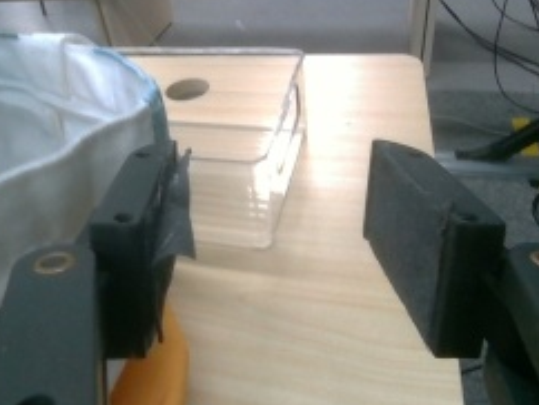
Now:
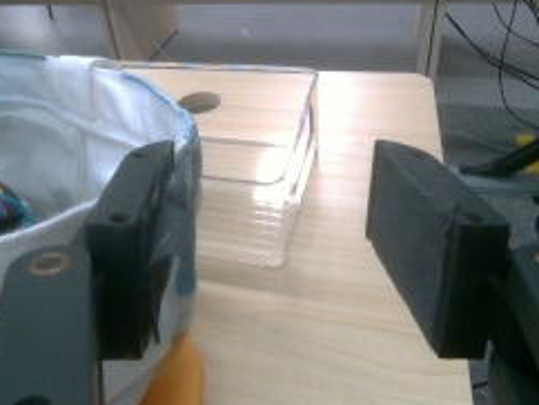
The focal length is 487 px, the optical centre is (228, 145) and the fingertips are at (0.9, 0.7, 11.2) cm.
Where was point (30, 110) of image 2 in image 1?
[6, 92]
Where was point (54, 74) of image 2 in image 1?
[27, 53]
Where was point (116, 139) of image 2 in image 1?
[91, 116]
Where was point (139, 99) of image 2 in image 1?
[110, 73]
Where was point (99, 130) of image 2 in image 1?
[74, 108]
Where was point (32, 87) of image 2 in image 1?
[6, 68]
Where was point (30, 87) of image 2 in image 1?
[4, 68]
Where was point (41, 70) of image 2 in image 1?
[14, 49]
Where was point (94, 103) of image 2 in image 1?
[68, 81]
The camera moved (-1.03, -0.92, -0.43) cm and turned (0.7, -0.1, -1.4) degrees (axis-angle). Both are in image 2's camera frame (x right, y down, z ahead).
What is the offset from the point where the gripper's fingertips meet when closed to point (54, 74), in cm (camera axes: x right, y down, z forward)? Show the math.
Same point in image 1: (27, 53)
Lens distortion: small
Without the rotation = (27, 53) rotated by (-0.7, 0.1, 1.4) degrees = (31, 54)
Disparity in x = 31 - 54 = -23 px
Pixels from centre = 31 - 228 = -197 px
Depth = (focal length × move right - pixels from centre × move ahead) / disparity = (487 × (-1.03) - (-197) × (-0.43)) / (-23) = (-501.61 - 84.71) / (-23) = -586.32 / (-23) = 25.5 cm
Right of the camera = (x - centre x) × depth / focal length = (54 - 228) × 25.5 / 487 = -9.1 cm
Down from the camera = (y - centre y) × depth / focal length = (74 - 145) × 25.5 / 487 = -3.7 cm
Offset = (right, down, depth) - fingertips = (-9.1, -3.7, 25.5) - (0.9, 0.7, 11.2) = (-10.0, -4.4, 14.3) cm
Between the fingers? no
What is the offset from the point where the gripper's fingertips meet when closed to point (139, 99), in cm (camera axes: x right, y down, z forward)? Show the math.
Same point in image 1: (110, 73)
Lens distortion: small
Without the rotation = (110, 73) rotated by (-0.7, 0.1, 1.4) degrees = (113, 76)
Disparity in x = 113 - 139 = -26 px
Pixels from centre = 113 - 228 = -115 px
Depth = (focal length × move right - pixels from centre × move ahead) / disparity = (487 × (-1.03) - (-115) × (-0.43)) / (-26) = (-501.61 - 49.45) / (-26) = -551.06 / (-26) = 21.2 cm
Right of the camera = (x - centre x) × depth / focal length = (139 - 228) × 21.2 / 487 = -3.9 cm
Down from the camera = (y - centre y) × depth / focal length = (99 - 145) × 21.2 / 487 = -2.0 cm
Offset = (right, down, depth) - fingertips = (-3.9, -2.0, 21.2) - (0.9, 0.7, 11.2) = (-4.8, -2.7, 10.0) cm
Between the fingers? no
